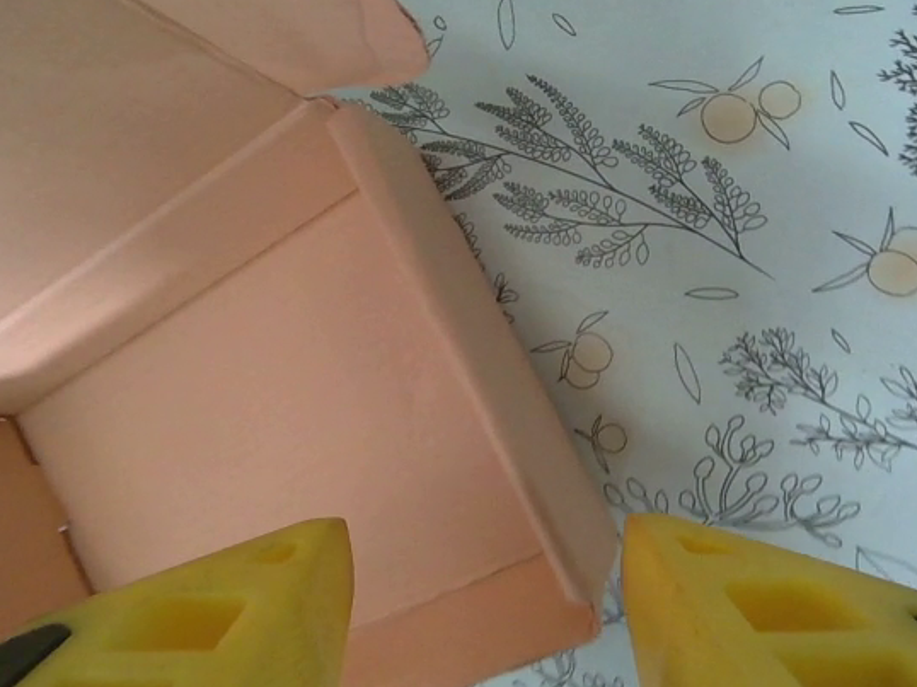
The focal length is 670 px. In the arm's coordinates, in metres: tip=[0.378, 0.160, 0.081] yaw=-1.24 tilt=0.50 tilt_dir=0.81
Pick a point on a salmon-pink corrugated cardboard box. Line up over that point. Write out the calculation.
Salmon-pink corrugated cardboard box: pixel (210, 290)
Spot straight below the gripper: (515, 501)
Offset right in the image ≈ -0.092 m
Offset up in the image ≈ 0.037 m
Image right, in the arm's axes = (cos(yaw), sin(yaw)) = (cos(-1.24), sin(-1.24)) = (0.325, -0.946)
Image up, in the arm's axes = (-sin(yaw), cos(yaw)) = (0.946, 0.325)
Move = offset right × image right + offset up × image up = -0.092 × (0.325, -0.946) + 0.037 × (0.946, 0.325) = (0.005, 0.099) m
Target = tip + move = (0.378, 0.160) + (0.005, 0.099) = (0.383, 0.259) m
Length of the move = √(0.005² + 0.099²) = 0.099 m
Lined up before moving (within 0.02 m)? 0.099 ≥ 0.02, so no
